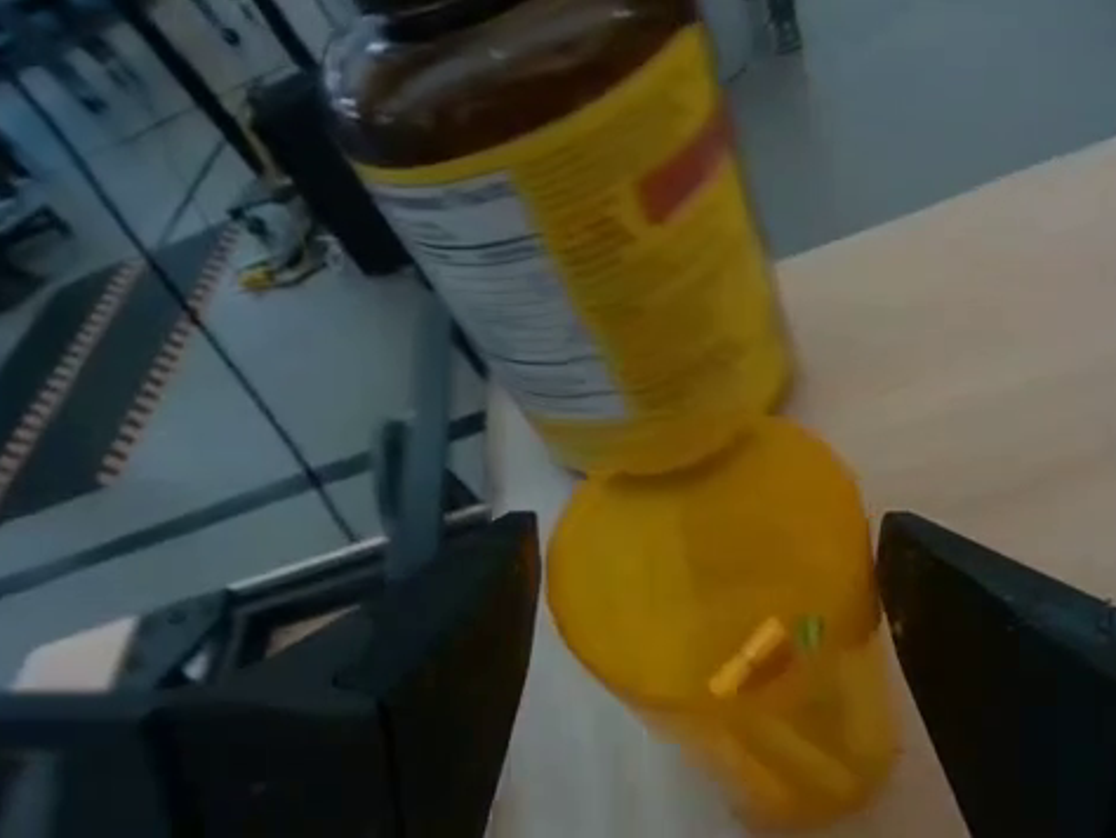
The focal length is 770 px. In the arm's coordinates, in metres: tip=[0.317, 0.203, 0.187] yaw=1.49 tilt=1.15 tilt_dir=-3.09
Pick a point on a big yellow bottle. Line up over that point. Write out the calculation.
Big yellow bottle: pixel (575, 227)
Where the gripper would land: (780, 708)
Error right in the picture ≈ -0.015 m
Error up in the picture ≈ 0.054 m
Picture right, in the arm's axes = (cos(yaw), sin(yaw)) = (cos(1.49), sin(1.49)) = (0.081, 0.997)
Picture up, in the arm's axes = (-sin(yaw), cos(yaw)) = (-0.997, 0.081)
Move = error right × picture right + error up × picture up = -0.015 × (0.081, 0.997) + 0.054 × (-0.997, 0.081) = (-0.055, -0.011) m
Goal = tip + move = (0.317, 0.203) + (-0.055, -0.011) = (0.262, 0.192) m
Length of the move = √((-0.055)² + (-0.011)²) = 0.056 m
Lined up before the move (within 0.02 m)? 0.056 ≥ 0.02, so no
